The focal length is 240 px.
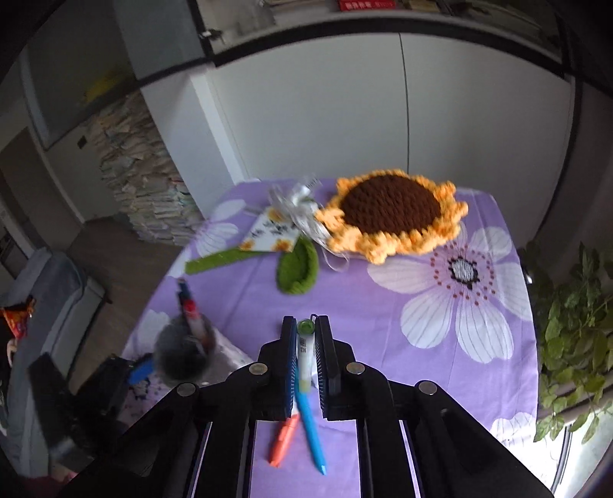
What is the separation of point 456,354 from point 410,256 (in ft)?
0.485

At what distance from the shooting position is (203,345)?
163mm

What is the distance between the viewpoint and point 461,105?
0.389 metres

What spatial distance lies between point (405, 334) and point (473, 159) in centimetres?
56.5

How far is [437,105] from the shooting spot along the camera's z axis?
41.7 centimetres

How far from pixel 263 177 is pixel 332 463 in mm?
786

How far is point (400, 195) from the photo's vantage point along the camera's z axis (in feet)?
0.874

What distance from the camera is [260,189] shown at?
0.506m

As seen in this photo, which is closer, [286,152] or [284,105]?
[284,105]

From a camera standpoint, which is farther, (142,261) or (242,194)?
(142,261)

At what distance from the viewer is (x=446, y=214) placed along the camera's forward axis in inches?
10.13

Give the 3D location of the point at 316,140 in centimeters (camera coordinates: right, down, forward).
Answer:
(3.3, -34.3, 60.4)

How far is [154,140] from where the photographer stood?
0.743 metres

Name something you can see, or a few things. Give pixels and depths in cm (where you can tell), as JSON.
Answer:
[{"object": "crochet sunflower", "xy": [391, 215], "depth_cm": 26.3}, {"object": "plant", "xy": [575, 337]}, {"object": "green crochet leaf", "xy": [299, 268], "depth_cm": 31.0}]

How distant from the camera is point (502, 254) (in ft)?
0.864

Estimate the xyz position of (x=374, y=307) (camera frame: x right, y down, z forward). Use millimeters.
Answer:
(84, 55, 270)

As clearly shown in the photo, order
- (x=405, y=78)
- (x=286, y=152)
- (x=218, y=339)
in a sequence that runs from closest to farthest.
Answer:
(x=218, y=339), (x=405, y=78), (x=286, y=152)

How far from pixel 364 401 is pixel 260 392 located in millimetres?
34
